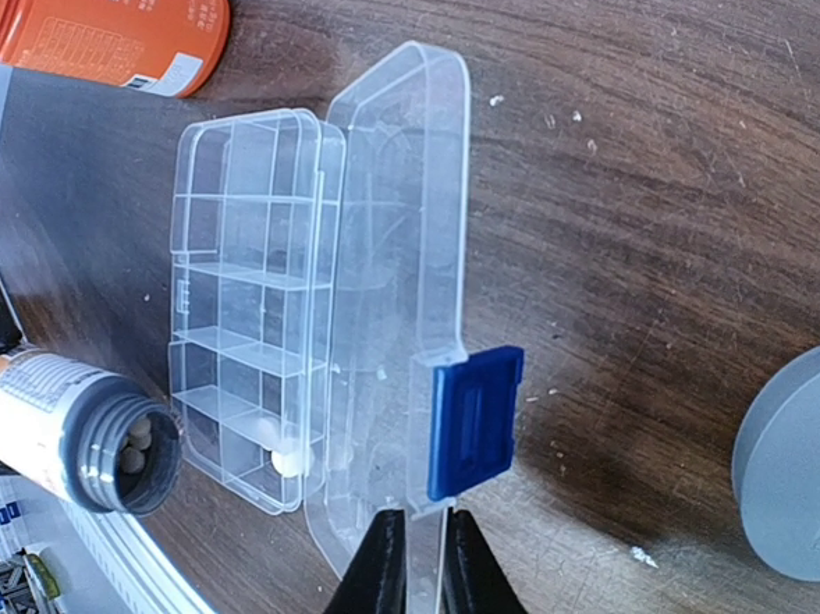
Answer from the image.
Approaching the grey cap seen at [801, 461] to sweep it over to the blue latch: come at it from the left or right, in camera terms?

right

If x-coordinates increased from the right edge toward the left edge, would the grey cap seen at [801, 461] have a higher x-coordinate than the blue latch?

no

